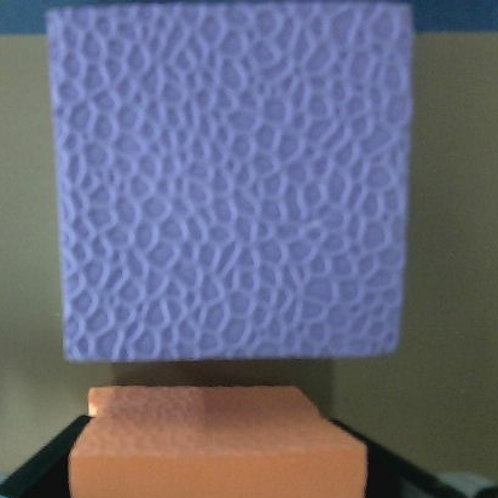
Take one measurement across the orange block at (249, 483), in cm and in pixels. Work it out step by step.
Actual size ≈ 5.8 cm
Endpoints: (70, 483), (364, 483)
Apparent size = 364 - 70 = 294 px
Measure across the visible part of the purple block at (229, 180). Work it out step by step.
Actual size ≈ 5.8 cm
Endpoints: (60, 183), (407, 177)
Apparent size = √((407 - 60)² + (183 - 177)²) = 347 px
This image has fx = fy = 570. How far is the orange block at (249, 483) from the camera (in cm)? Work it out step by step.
Distance from the camera = focal length × actual size / apparent size = 570 × 5.8 / 294 = 11.2 cm
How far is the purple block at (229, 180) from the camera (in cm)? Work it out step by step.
Distance from the camera = focal length × actual size / apparent size = 570 × 5.8 / 347 = 9.5 cm
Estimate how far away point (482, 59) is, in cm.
15.3
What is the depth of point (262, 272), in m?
0.097
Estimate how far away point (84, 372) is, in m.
0.163
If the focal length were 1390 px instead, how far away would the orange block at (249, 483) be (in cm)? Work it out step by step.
Distance from the camera = focal length × actual size / apparent size = 1390 × 5.8 / 294 = 27.4 cm
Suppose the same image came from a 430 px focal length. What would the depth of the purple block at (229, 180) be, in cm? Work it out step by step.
Distance from the camera = focal length × actual size / apparent size = 430 × 5.8 / 347 = 7.2 cm
